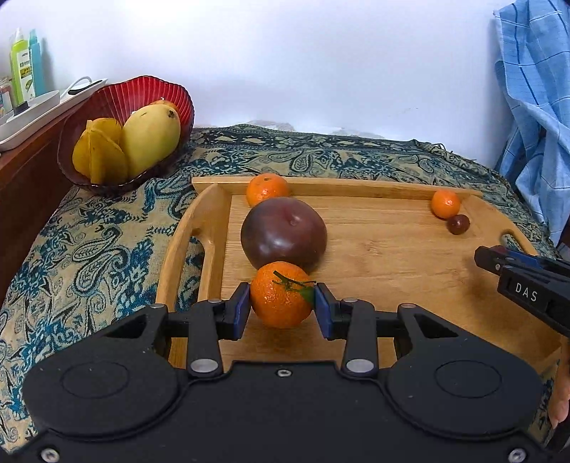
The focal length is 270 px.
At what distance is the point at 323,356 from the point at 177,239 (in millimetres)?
130

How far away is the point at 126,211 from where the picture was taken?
0.883 feet

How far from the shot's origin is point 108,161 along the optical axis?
25.5cm

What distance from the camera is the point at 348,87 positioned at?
484 millimetres

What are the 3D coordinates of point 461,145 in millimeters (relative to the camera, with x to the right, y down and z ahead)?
(464, -206, 557)

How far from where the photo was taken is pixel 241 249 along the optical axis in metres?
0.223

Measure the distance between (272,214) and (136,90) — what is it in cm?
35.9

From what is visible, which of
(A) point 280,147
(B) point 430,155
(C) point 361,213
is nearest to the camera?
(C) point 361,213

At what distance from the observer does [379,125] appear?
1.752 ft

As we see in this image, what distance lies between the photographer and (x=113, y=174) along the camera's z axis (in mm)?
273

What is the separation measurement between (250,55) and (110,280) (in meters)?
0.458

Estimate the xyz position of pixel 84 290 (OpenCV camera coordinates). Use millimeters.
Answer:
(-178, 59, 184)

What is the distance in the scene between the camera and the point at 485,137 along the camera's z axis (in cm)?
53.4

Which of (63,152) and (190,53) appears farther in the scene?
(190,53)

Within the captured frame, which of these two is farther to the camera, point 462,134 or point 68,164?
point 462,134

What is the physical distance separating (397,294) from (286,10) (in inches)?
19.74

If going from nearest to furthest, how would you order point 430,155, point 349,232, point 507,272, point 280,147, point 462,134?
1. point 507,272
2. point 349,232
3. point 280,147
4. point 430,155
5. point 462,134

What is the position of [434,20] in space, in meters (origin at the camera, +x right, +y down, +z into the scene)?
(0.316, -0.430, 0.365)

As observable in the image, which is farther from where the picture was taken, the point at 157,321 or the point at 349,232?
the point at 349,232

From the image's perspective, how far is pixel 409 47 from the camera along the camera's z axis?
0.416m

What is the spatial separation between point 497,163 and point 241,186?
2.418 feet

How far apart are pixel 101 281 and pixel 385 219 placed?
28.3 centimetres

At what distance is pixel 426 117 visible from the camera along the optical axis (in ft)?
1.700
